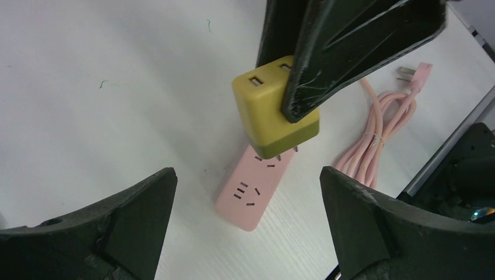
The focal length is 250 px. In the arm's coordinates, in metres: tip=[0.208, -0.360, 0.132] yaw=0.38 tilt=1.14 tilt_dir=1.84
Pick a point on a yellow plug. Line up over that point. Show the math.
Yellow plug: at (275, 135)
Spot straight below the gripper: (225, 184)
Error right in the picture ≈ 0.010 m
Error up in the picture ≈ 0.017 m
Picture right, in the arm's axes = (cos(yaw), sin(yaw)) = (cos(0.38), sin(0.38)) = (0.929, 0.371)
Picture up, in the arm's axes = (-sin(yaw), cos(yaw)) = (-0.371, 0.929)
Move = error right × picture right + error up × picture up = 0.010 × (0.929, 0.371) + 0.017 × (-0.371, 0.929) = (0.003, 0.020) m
Goal = tip + move = (0.208, -0.360) + (0.003, 0.020) = (0.211, -0.340) m
Distance to move = √(0.003² + 0.020²) = 0.02022 m
Lined up before the move (within 0.02 m)? 0.02022 ≥ 0.02, so no
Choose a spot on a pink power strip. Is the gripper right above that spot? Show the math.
Pink power strip: at (246, 195)
Spot straight below the gripper: (225, 184)
Error right in the picture ≈ 0.020 m
Error up in the picture ≈ -0.010 m
Picture right, in the arm's axes = (cos(yaw), sin(yaw)) = (cos(0.38), sin(0.38)) = (0.929, 0.371)
Picture up, in the arm's axes = (-sin(yaw), cos(yaw)) = (-0.371, 0.929)
Move = error right × picture right + error up × picture up = 0.020 × (0.929, 0.371) + (-0.010) × (-0.371, 0.929) = (0.022, -0.002) m
Goal = tip + move = (0.208, -0.360) + (0.022, -0.002) = (0.230, -0.362) m
Distance to move = √(0.022² + (-0.002)²) = 0.022 m
Lined up (within 0.02 m)? 0.022 ≥ 0.02, so no
